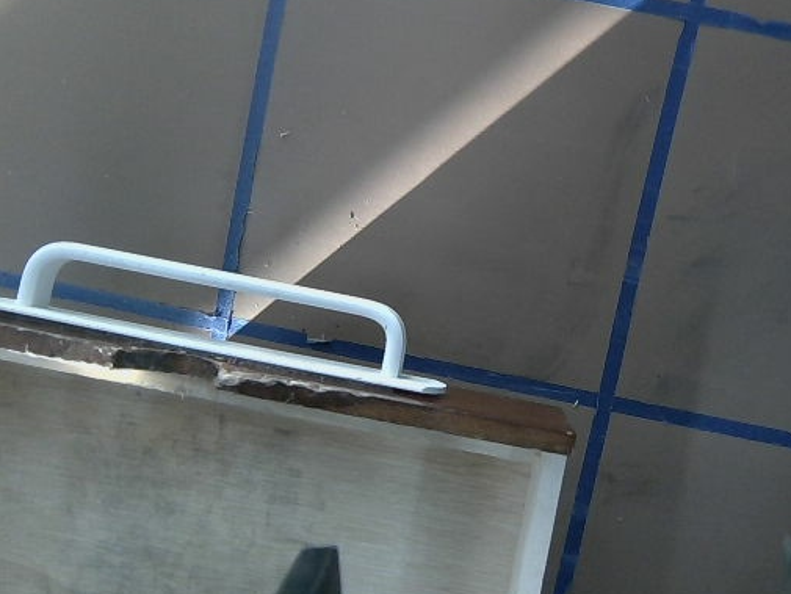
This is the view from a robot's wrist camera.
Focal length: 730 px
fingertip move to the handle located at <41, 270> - 21 centimeters to the left, 5 centimeters up, 15 centimeters forward
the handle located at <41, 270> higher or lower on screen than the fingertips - higher
